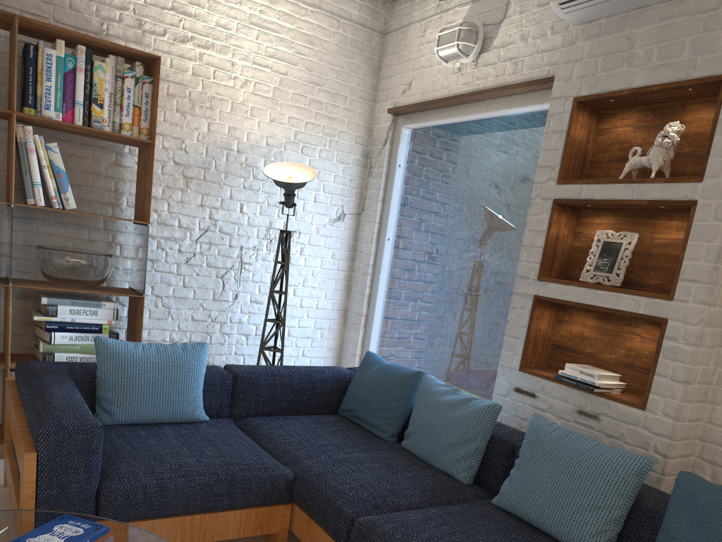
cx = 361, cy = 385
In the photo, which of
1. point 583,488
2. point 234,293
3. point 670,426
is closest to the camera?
point 583,488

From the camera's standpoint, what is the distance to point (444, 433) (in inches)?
111

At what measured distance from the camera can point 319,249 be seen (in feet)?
14.5

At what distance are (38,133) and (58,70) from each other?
44cm

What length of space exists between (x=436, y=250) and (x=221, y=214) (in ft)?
4.62

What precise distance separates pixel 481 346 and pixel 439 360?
0.38 meters

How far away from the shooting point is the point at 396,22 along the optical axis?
415cm

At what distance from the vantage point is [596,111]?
2.81 m

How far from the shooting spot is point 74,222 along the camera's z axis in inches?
140

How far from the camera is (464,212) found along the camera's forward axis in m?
3.72

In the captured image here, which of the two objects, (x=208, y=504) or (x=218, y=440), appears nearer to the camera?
(x=208, y=504)

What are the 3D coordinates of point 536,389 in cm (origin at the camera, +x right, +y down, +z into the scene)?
(83, 2, 291)

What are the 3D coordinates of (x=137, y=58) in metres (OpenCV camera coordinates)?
(-1.19, -1.74, 3.28)

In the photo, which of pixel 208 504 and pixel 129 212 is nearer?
pixel 208 504

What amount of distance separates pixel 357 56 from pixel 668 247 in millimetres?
2693

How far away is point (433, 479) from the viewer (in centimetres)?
269

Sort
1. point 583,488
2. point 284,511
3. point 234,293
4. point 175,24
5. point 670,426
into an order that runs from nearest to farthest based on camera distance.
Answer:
1. point 583,488
2. point 670,426
3. point 284,511
4. point 175,24
5. point 234,293

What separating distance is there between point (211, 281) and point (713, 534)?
3.23m

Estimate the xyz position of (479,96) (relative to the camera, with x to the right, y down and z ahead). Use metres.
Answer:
(0.66, -1.62, 3.44)

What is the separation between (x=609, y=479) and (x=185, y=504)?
5.15 feet

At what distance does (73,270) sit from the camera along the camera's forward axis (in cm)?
326

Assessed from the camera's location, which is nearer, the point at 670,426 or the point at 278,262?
the point at 670,426

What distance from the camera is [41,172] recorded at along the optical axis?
3216 mm
